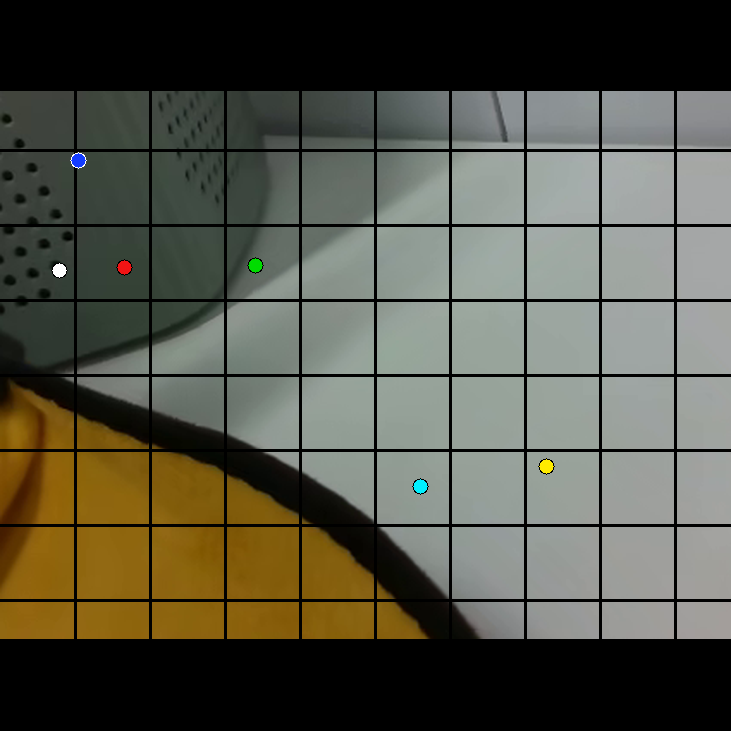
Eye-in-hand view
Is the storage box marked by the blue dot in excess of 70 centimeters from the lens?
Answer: no
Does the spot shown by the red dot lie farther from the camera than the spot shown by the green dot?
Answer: no
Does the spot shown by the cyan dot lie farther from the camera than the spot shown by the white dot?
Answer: no
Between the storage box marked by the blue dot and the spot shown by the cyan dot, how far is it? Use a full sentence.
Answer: The spot shown by the cyan dot and the storage box marked by the blue dot sit about 20.4 centimeters from each other.
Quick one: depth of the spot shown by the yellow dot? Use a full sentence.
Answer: From the viewpoint of this photo, the spot shown by the yellow dot is 30.6 centimeters away.
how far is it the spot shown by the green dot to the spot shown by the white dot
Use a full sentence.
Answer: In the real scene, the spot shown by the green dot and the spot shown by the white dot are separated by 10.4 centimeters, point to point.
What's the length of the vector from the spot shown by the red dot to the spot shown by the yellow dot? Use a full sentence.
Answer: Measured in 3D, the distance from the spot shown by the red dot to the spot shown by the yellow dot is 22.0 centimeters.
